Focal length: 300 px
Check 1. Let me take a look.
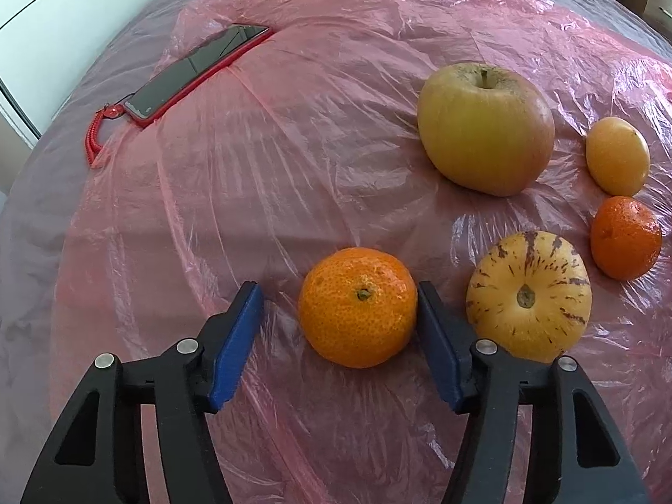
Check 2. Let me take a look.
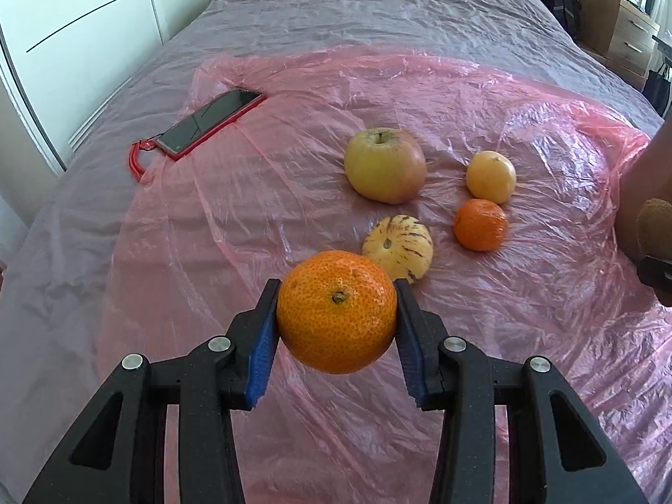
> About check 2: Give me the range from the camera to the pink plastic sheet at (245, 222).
about 243 mm
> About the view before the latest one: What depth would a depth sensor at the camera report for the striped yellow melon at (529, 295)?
about 86 mm
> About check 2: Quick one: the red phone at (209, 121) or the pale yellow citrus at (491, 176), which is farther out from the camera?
the red phone
